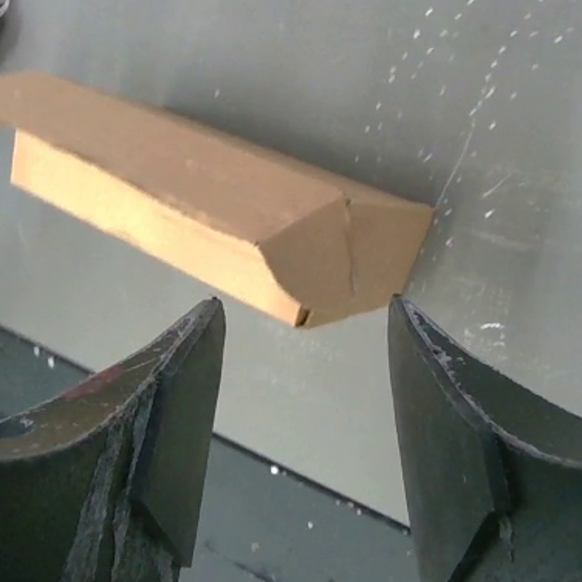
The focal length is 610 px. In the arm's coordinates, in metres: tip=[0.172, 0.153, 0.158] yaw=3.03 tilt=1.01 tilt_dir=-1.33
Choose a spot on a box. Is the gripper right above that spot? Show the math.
Box: at (308, 245)
Spot straight below the gripper: (464, 284)
Offset right in the image: about -0.021 m
Offset up in the image: about 0.017 m
Image right, in the arm's axes = (cos(yaw), sin(yaw)) = (cos(3.03), sin(3.03)) = (-0.994, 0.111)
Image up, in the arm's axes = (-sin(yaw), cos(yaw)) = (-0.111, -0.994)
Move = offset right * image right + offset up * image up = -0.021 * (-0.994, 0.111) + 0.017 * (-0.111, -0.994) = (0.019, -0.019) m
Goal = tip + move = (0.172, 0.153) + (0.019, -0.019) = (0.191, 0.134) m
Length of the move = sqrt(0.019^2 + (-0.019)^2) = 0.027 m
Lined up (within 0.02 m)? 0.027 >= 0.02, so no
